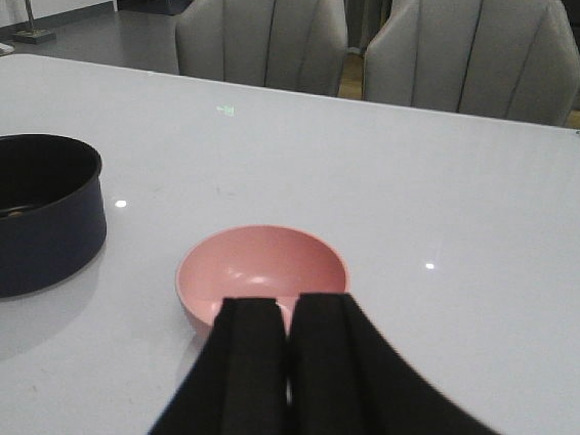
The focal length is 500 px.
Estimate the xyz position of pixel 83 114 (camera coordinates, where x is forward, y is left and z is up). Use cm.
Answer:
(80.2, 33.3, 16.7)

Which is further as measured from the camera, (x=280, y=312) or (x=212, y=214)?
(x=212, y=214)

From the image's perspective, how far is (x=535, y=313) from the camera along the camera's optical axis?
1.509ft

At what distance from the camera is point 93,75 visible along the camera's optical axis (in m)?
0.97

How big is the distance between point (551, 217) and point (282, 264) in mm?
344

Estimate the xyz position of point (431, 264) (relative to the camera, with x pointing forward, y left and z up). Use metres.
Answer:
(0.512, -0.141, -0.047)

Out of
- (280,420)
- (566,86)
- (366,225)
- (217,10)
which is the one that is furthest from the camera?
(217,10)

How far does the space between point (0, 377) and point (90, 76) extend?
726 millimetres

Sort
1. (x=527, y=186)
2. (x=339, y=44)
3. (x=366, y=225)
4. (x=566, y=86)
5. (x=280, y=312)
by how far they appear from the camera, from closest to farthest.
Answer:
(x=280, y=312)
(x=366, y=225)
(x=527, y=186)
(x=566, y=86)
(x=339, y=44)

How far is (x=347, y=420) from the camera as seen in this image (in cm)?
8.6

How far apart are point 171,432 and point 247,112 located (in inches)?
31.03

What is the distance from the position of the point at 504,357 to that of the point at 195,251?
0.26 metres

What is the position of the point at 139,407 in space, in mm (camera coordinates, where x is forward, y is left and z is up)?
(357, 105, -132)

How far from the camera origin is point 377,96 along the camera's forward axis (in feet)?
4.08

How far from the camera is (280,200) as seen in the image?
1.981ft

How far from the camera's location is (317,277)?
1.436 ft

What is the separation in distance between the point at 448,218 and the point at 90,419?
0.42 meters

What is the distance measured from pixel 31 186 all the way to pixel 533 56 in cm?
107.8

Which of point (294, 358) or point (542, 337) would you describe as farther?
point (542, 337)

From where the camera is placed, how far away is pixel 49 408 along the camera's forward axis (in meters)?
0.35

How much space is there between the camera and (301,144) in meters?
0.74

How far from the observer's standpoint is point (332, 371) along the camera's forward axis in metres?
0.10

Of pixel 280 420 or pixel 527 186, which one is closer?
pixel 280 420
